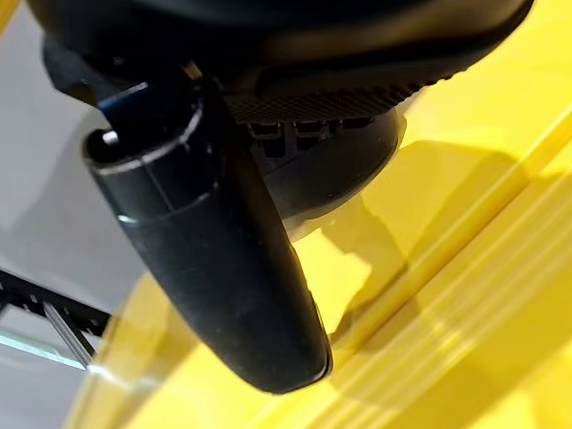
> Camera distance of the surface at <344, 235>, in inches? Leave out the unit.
6.5
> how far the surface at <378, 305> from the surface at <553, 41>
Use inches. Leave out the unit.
6.2
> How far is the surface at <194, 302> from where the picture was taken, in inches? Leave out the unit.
2.7
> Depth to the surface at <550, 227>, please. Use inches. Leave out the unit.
4.0
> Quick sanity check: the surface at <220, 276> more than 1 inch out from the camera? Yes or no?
Yes
